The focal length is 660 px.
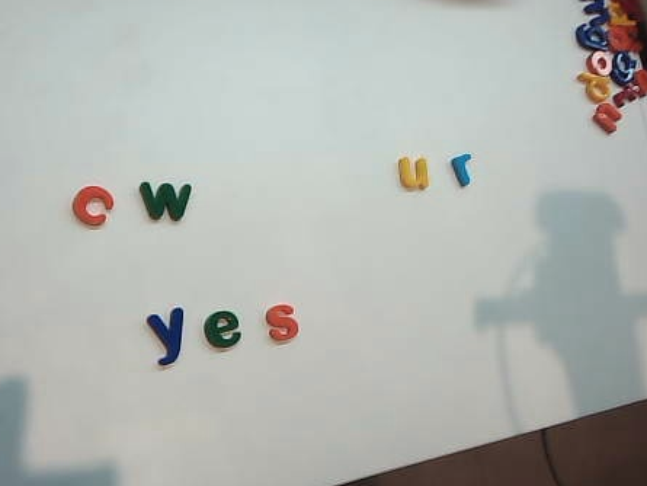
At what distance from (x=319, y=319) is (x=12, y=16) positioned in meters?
0.275

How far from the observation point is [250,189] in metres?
0.450

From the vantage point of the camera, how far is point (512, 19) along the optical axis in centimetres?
59.0

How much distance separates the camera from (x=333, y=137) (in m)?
0.487

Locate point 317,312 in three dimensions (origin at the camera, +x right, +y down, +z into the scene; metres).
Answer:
(-0.004, 0.047, 0.450)

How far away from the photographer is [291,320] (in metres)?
0.439

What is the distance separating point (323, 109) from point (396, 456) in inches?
9.89

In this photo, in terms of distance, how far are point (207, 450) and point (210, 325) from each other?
0.076m

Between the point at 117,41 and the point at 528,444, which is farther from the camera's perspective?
the point at 528,444

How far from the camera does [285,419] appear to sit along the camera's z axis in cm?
42.3

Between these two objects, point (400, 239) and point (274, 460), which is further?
point (400, 239)

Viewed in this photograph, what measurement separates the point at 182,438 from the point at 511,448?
3.868ft

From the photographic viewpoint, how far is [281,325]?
436 millimetres

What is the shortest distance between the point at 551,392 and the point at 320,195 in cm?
23.6

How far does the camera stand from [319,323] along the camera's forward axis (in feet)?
1.473

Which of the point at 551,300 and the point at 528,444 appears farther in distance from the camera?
the point at 528,444

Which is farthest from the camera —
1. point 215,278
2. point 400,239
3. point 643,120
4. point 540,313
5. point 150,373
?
point 643,120

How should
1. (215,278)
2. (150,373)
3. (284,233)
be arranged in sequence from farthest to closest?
(284,233), (215,278), (150,373)

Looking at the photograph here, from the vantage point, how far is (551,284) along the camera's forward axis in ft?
1.781

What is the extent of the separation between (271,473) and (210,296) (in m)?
0.118

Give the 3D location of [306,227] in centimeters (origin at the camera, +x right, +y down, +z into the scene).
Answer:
(-1.2, -1.1, 46.1)

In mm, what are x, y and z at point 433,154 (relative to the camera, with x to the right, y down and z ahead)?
(86, -69, 522)

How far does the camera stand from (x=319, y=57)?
49.7 cm
